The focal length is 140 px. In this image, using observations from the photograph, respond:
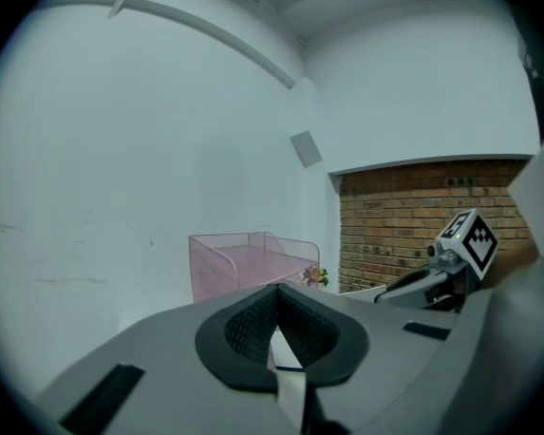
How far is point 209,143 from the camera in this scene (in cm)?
49.9

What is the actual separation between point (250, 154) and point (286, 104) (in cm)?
54.1

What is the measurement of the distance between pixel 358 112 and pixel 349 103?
105 mm

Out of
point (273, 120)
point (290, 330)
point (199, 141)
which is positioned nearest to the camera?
point (290, 330)

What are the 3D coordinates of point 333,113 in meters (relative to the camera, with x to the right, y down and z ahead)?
(0.411, -0.703, 0.793)

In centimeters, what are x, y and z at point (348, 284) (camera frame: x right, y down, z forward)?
(53.0, 46.4, 86.0)

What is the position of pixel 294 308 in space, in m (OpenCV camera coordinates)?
(0.015, 0.060, 0.084)

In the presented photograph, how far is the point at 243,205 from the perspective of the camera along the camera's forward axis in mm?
610

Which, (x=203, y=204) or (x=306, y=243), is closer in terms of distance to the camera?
(x=306, y=243)

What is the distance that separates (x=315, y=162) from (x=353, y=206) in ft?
1.266

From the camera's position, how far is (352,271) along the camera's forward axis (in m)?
0.852

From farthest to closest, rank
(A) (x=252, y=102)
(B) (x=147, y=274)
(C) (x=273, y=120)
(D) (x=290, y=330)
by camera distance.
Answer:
1. (C) (x=273, y=120)
2. (A) (x=252, y=102)
3. (B) (x=147, y=274)
4. (D) (x=290, y=330)

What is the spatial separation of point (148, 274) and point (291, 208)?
72.5cm

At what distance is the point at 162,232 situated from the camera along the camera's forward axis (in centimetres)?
39.7

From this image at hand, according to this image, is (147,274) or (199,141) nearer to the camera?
(147,274)

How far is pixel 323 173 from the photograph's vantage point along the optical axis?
2.752 feet

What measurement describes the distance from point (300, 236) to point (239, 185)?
0.491 m

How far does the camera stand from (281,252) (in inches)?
17.20

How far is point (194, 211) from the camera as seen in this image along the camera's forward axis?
1.538 ft

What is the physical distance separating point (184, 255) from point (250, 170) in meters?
0.444

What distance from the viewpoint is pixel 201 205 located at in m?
0.487

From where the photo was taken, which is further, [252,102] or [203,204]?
[252,102]

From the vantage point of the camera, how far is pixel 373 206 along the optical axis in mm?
782
